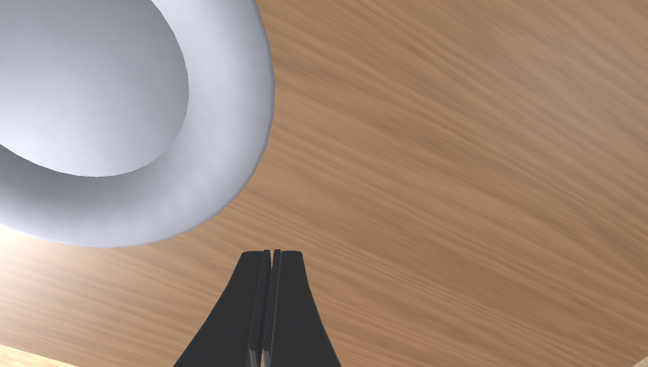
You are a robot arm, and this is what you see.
[request] how far forward along the approach axis is the plate seen at (128, 115) relative to the finger tips
[A] 20.6 cm [B] 71.7 cm [C] 47.3 cm [D] 31.2 cm
[reply] A
[request] Tell me the distance from the camera to the point at (481, 258).
[A] 66.6 cm [B] 38.9 cm [C] 22.7 cm
[reply] B
[request] What side-to-side motion aligns the claw with the plate seen at (128, 115)?
[A] right: 11.6 cm [B] left: 11.6 cm
[reply] B
